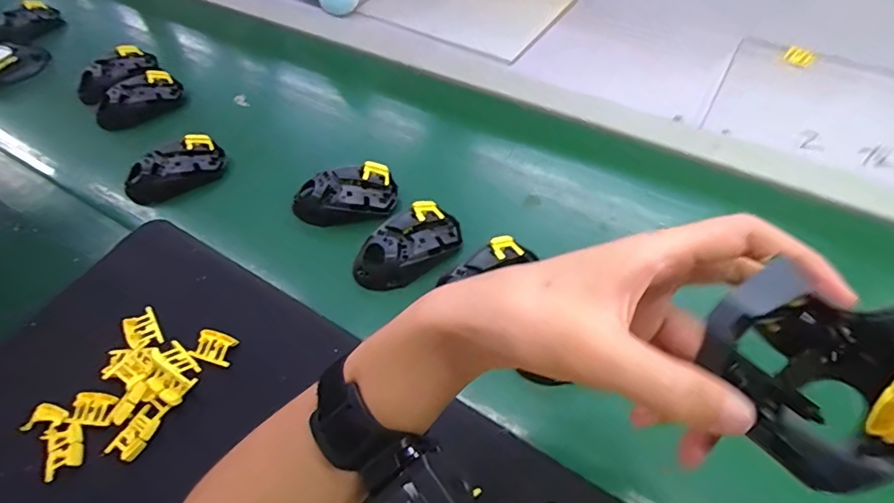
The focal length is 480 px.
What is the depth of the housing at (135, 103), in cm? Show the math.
Opposite edges: (96, 121), (181, 84)
Actual size ≈ 12.5 cm
Apparent size = √((181 − 96)² + (121 − 84)²) = 93 px
Distance = focal length × actual size / apparent size = 480 × 12.5 / 93 = 64.5 cm
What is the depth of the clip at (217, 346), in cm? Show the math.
Opposite edges: (190, 350), (229, 366)
Actual size ≈ 3.8 cm
Apparent size = √((229 − 190)² + (366 − 350)²) = 42 px
Distance = focal length × actual size / apparent size = 480 × 3.8 / 42 = 43.4 cm
